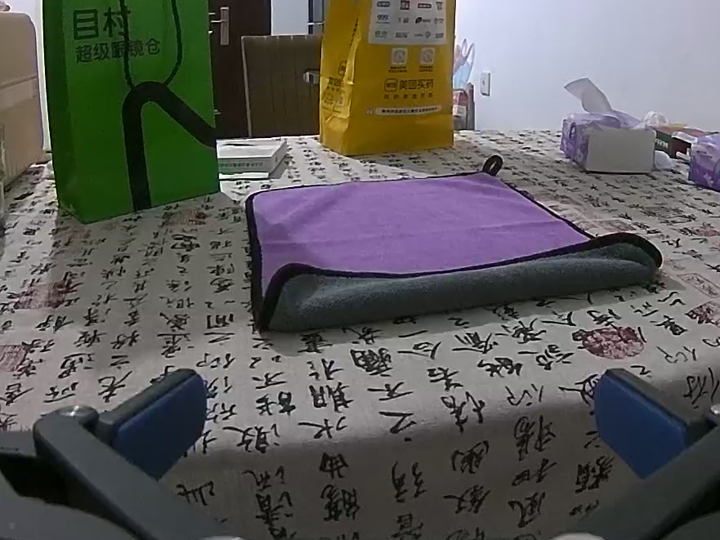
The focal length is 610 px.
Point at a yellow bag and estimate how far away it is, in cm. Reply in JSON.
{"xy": [389, 28], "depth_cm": 79.4}
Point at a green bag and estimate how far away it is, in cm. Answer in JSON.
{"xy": [126, 24], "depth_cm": 54.2}
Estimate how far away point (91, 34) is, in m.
0.522
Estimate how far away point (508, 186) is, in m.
0.688
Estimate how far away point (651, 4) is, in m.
1.234
